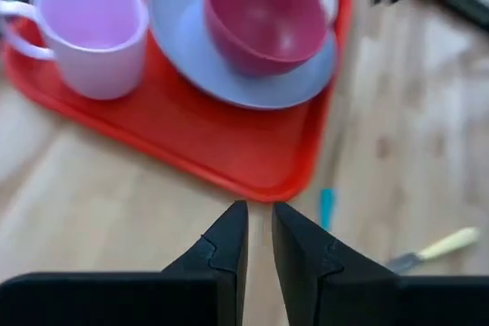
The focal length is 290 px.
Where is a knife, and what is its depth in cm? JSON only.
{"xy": [461, 239], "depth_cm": 39.0}
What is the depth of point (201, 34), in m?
0.381
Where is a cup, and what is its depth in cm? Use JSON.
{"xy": [92, 30], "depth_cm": 29.2}
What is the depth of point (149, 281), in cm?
3.5
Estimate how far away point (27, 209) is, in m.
0.263
